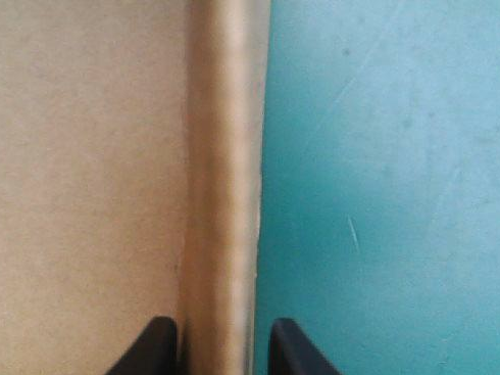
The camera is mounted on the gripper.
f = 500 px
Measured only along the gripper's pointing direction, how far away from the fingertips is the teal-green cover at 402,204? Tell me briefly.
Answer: Roughly 4.6 cm ahead of the tips.
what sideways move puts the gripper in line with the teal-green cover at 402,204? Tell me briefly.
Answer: About 5.6 cm right, I think.
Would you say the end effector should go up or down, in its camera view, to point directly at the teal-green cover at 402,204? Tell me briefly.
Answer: Up, toward the teal-green cover at 402,204.
